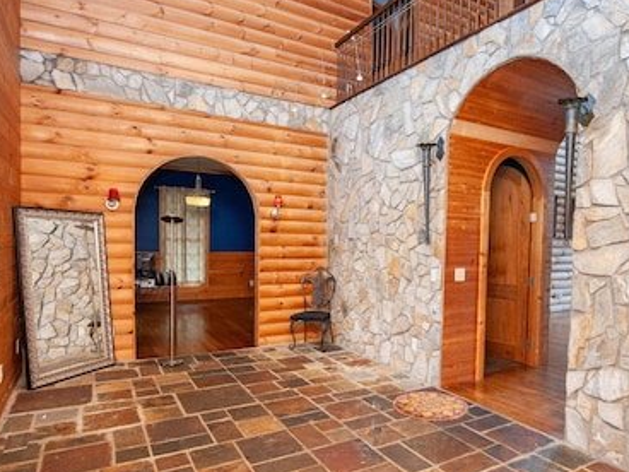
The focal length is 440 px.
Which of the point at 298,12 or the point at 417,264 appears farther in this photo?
the point at 298,12

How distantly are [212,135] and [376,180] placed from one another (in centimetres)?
212

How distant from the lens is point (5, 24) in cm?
424

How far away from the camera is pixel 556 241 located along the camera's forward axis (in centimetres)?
787

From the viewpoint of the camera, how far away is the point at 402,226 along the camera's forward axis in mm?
4599

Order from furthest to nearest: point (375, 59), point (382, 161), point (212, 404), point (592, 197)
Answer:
point (375, 59) > point (382, 161) > point (212, 404) > point (592, 197)

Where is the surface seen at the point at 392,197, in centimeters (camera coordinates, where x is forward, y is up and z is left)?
(480, 41, -89)

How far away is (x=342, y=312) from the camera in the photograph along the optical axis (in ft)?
18.7

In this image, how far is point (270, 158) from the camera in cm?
600

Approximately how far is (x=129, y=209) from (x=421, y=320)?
3.48 m

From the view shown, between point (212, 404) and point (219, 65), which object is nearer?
point (212, 404)

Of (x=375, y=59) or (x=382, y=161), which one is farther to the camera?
(x=375, y=59)

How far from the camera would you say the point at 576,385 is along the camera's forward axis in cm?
272

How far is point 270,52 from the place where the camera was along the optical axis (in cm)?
607

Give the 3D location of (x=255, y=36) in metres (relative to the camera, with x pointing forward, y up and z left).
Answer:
(6.00, 2.57, 0.71)

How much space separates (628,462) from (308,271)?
14.2 ft

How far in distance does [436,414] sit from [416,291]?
1309 millimetres

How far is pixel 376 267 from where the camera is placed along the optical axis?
199 inches

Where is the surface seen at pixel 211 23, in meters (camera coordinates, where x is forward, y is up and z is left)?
(5.77, 2.60, 1.21)

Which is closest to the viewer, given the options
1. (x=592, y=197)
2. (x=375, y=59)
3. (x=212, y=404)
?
(x=592, y=197)

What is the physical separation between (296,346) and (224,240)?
504 cm

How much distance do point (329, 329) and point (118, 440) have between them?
313 cm

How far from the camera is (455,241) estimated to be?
4.07m
